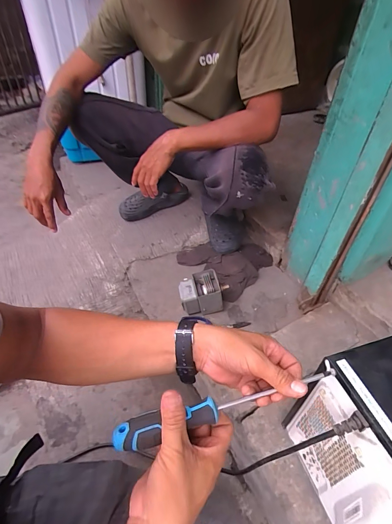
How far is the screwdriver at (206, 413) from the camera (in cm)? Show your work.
Opposite edges: (124, 450), (331, 370)
Physical size across the view ≈ 25.2 cm
Size in the image = sqrt((331 - 124)^2 + (450 - 370)^2) = 222 px
Focal length ≈ 300 px
Depth = focal length * physical size / size in the image = 300 * 25.2 / 222 = 34.1 cm
